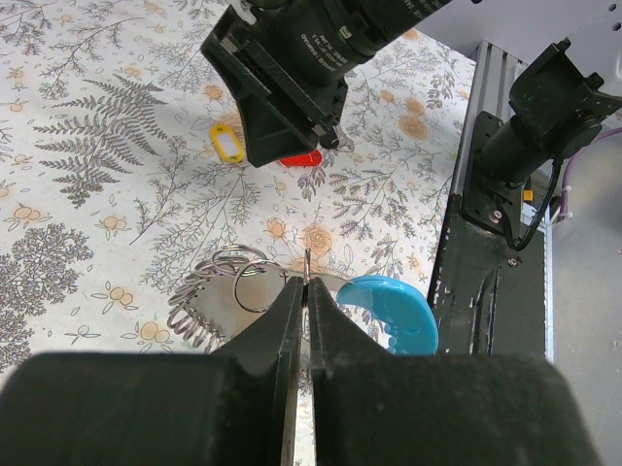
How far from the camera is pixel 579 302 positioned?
1.299ft

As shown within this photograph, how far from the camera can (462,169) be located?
449 millimetres

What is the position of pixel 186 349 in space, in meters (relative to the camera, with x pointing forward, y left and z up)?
(0.264, 0.089, -0.078)

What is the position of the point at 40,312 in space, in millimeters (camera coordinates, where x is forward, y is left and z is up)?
(248, 182, -50)

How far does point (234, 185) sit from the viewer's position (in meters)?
0.344

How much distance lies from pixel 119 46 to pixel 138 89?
6.5 centimetres

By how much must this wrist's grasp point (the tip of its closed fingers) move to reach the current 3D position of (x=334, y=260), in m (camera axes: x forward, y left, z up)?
(0.187, -0.023, -0.002)

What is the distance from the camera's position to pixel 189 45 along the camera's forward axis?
42.0cm

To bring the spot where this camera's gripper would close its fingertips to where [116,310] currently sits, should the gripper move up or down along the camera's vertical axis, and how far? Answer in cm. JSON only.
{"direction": "down", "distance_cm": 3.2}

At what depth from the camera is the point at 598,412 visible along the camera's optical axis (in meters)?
0.335

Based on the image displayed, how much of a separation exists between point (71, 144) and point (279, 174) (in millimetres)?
180

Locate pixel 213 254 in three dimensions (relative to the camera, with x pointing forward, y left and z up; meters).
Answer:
(0.304, 0.080, -0.014)

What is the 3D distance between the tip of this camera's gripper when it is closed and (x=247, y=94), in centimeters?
16.2

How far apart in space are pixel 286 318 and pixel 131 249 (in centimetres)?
22.9

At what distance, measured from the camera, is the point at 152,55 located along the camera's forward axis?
0.394m

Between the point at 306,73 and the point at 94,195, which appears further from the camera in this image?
the point at 94,195

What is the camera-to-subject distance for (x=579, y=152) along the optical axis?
1.777 ft

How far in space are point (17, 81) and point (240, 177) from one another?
21.2cm

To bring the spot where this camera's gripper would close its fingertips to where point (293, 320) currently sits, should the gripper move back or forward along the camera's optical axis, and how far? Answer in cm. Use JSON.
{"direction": "back", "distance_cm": 5.0}

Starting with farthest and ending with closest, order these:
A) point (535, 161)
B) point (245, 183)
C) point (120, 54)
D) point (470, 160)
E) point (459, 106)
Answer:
point (459, 106) → point (470, 160) → point (535, 161) → point (120, 54) → point (245, 183)

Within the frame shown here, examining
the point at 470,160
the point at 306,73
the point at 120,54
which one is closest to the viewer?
the point at 306,73

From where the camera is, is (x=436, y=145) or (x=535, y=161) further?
(x=436, y=145)

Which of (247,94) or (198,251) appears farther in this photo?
(198,251)

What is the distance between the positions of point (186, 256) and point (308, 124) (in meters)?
0.139

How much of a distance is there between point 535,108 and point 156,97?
1.210ft

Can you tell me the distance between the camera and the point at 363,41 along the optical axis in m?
0.213

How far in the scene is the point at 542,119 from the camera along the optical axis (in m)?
0.355
